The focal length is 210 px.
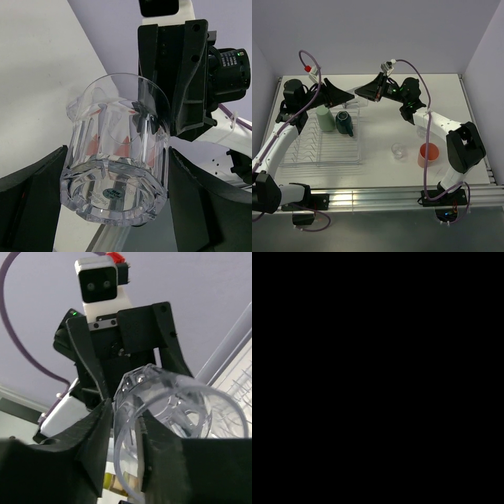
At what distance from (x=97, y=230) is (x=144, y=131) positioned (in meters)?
0.478

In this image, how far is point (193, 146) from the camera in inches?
34.24

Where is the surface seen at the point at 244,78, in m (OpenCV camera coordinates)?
(0.150, -0.060, 0.259)

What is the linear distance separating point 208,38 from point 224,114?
205 mm

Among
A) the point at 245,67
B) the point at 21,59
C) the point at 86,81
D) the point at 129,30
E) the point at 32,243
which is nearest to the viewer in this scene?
the point at 32,243

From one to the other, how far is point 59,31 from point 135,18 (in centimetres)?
27.3

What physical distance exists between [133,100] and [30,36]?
0.524 metres

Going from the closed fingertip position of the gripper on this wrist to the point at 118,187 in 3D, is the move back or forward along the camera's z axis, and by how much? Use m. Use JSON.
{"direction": "back", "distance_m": 0.033}

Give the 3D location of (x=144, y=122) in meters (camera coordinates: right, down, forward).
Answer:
(0.012, -0.002, 0.133)

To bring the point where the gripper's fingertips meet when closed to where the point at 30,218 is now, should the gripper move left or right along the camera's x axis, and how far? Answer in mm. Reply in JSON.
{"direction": "left", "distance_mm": 35}

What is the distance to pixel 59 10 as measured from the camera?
682 mm

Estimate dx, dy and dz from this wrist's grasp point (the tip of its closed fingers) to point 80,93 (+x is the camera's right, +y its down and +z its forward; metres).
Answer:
(-0.134, -0.118, 0.486)

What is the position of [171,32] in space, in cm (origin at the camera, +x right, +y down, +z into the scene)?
(4.6, -9.4, 20.5)

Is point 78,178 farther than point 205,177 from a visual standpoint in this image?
Yes

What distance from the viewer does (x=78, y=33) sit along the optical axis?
73.2 centimetres

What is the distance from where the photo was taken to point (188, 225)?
0.095m

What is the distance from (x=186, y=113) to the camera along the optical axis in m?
0.190

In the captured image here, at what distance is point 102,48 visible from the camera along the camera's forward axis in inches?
32.45

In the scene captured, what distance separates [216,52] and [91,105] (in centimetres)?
20.6

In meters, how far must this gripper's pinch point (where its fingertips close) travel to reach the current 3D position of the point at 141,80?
0.057

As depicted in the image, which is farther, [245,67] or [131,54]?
[131,54]

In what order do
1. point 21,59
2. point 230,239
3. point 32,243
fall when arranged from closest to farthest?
point 230,239 < point 32,243 < point 21,59

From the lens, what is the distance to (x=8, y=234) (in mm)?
71

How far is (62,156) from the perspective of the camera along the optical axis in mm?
129

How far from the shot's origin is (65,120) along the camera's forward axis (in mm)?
550

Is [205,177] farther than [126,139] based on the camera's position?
No

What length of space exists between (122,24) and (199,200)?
31.11 inches
